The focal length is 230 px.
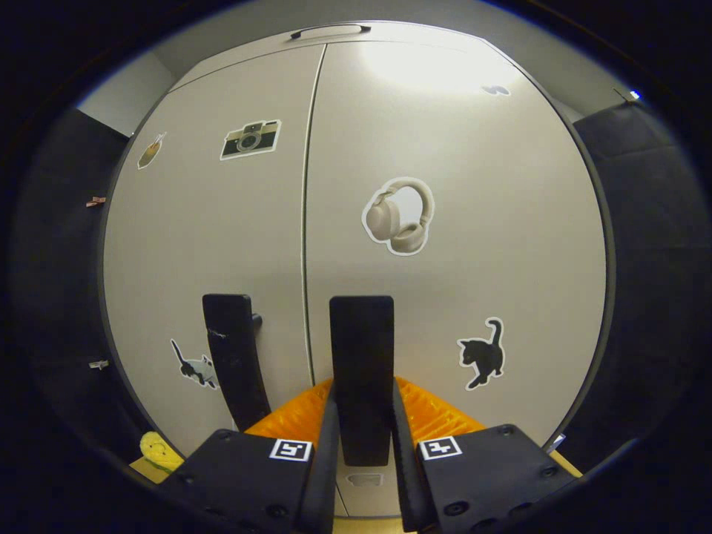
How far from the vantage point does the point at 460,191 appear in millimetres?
143

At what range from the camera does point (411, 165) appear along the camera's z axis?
5.66 inches

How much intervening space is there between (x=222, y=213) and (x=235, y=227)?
21 millimetres

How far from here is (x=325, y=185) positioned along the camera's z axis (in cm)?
14.5

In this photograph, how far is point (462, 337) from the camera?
0.144 m

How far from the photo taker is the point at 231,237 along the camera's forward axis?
0.146 metres

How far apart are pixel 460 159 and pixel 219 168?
201mm

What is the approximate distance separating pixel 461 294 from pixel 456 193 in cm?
8.4

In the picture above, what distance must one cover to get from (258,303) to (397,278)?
98 mm

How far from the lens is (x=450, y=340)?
0.144 metres

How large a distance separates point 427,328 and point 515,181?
0.166m

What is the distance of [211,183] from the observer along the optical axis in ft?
0.477

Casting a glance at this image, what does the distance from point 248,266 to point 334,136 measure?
0.426 feet

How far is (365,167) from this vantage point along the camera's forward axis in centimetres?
14.4

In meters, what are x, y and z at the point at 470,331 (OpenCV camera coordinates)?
(0.085, 0.053, 0.144)

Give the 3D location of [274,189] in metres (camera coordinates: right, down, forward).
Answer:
(-0.058, -0.064, 0.145)

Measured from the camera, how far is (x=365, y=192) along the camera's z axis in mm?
144

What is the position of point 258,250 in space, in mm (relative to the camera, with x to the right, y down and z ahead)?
(-68, -14, 146)
